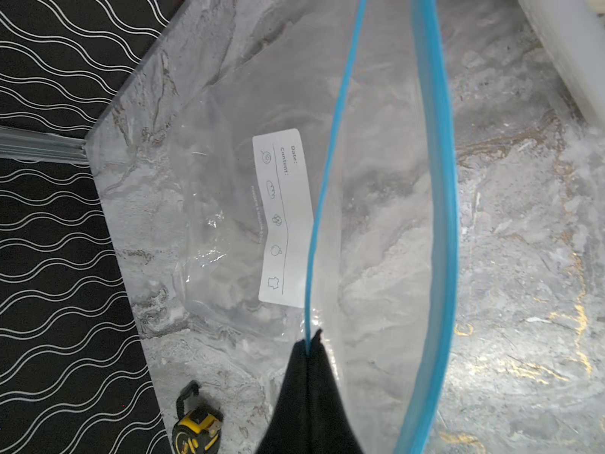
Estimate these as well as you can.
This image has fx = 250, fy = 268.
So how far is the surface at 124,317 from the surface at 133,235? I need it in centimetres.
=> 17.2 cm
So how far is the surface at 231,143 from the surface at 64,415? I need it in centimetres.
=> 44.8 cm
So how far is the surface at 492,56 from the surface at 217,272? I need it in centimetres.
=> 35.8 cm
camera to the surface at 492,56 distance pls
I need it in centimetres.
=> 18.5 cm
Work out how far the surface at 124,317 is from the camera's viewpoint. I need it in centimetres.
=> 50.4 cm
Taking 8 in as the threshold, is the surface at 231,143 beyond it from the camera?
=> yes
